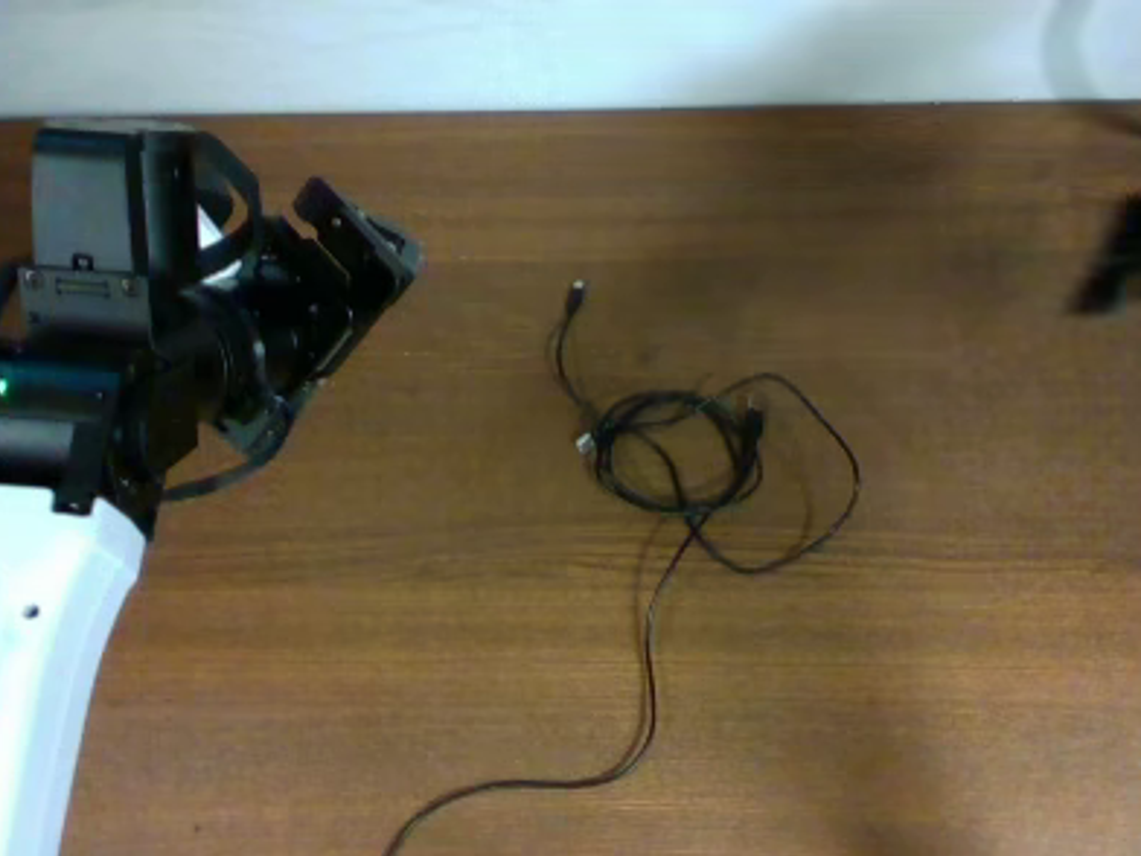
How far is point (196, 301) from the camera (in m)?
0.569
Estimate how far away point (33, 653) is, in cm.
43.2
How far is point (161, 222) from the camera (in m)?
0.516
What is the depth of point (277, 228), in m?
0.605
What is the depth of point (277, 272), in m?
0.610
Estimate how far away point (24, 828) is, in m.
0.424
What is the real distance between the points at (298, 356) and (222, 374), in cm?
5.8
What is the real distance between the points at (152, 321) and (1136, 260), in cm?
55.0
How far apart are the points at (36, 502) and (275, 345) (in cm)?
17.4
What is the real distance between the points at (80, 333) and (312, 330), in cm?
12.6
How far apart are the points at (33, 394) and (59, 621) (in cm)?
8.1
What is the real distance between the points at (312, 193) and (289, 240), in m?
0.031
